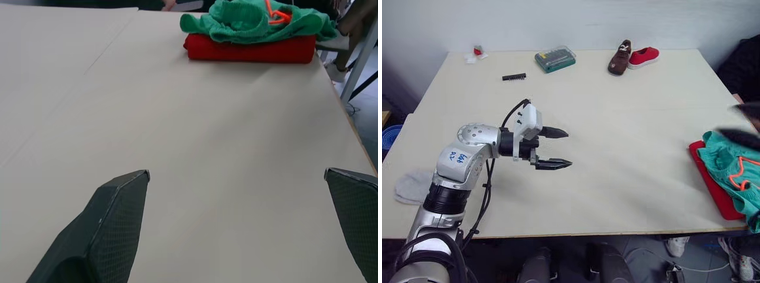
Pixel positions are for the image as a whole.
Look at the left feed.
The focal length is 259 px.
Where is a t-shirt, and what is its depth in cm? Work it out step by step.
Position in the image: (248, 50)
Edges: (184, 48), (314, 49)
Size in the image = √((314 - 184)² + (49 - 48)²) = 130 px
Real size ≈ 21.8 cm
Depth = focal length · real size / size in the image = 259 · 21.8 / 130 = 43.4 cm
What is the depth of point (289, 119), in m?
0.33
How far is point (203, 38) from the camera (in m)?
0.43
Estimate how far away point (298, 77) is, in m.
0.41
